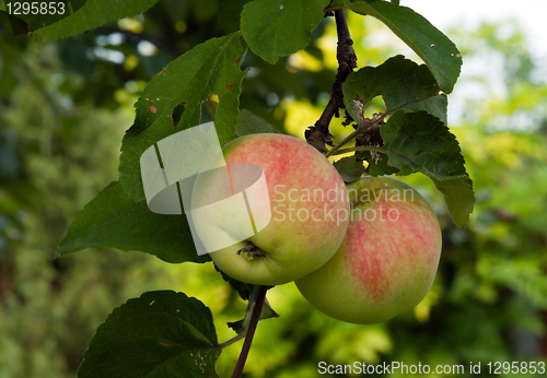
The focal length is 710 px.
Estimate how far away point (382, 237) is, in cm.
33.9
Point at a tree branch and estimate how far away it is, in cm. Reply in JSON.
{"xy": [337, 95], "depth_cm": 35.2}
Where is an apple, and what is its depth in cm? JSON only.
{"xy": [288, 207], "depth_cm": 30.6}
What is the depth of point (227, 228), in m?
0.31
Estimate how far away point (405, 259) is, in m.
0.34
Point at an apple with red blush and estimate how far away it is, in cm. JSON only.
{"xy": [379, 255], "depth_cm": 33.6}
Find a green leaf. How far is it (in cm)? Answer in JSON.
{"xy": [185, 96], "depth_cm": 32.0}
